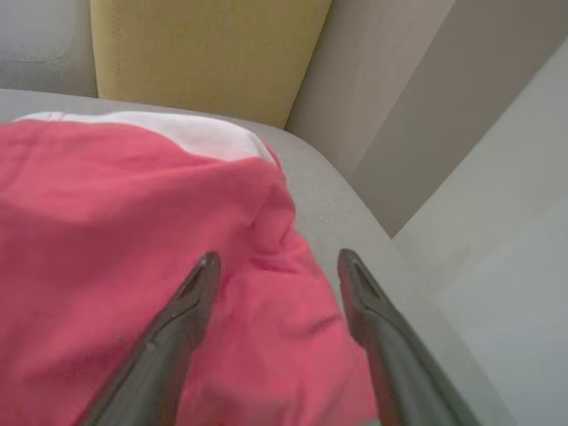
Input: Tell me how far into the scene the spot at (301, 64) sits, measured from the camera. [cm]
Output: 47.3
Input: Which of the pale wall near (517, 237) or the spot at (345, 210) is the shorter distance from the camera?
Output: spot at (345, 210)
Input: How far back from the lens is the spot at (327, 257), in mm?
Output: 243
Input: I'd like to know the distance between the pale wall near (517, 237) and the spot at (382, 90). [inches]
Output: 12.6
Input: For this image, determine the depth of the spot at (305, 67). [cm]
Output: 48.3
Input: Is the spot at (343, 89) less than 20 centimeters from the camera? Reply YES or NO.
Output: NO
